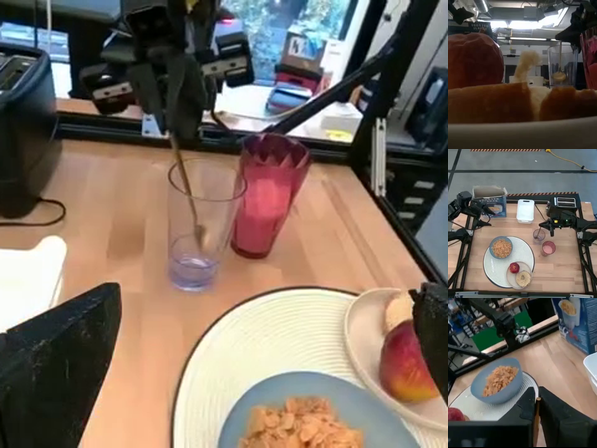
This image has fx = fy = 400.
> would 59 cm of forward travel leave the gripper short of the wooden spoon at pixel (x=199, y=234)
Nope.
> Does the end effector need a leftward or rightward shift to align with the wooden spoon at pixel (x=199, y=234)? Tell me briefly.
Left for the wooden spoon at pixel (x=199, y=234).
